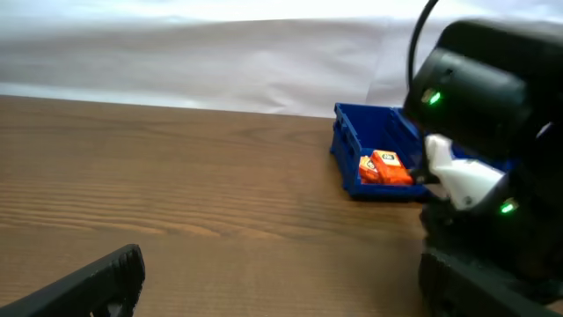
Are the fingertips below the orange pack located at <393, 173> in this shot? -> Yep
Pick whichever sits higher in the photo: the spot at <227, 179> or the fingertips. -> The spot at <227, 179>
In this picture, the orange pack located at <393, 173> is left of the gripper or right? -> Right
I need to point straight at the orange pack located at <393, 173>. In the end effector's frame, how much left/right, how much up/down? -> 5.5 in to the right, 4.4 in down
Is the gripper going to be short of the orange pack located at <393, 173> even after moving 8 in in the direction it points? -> Yep
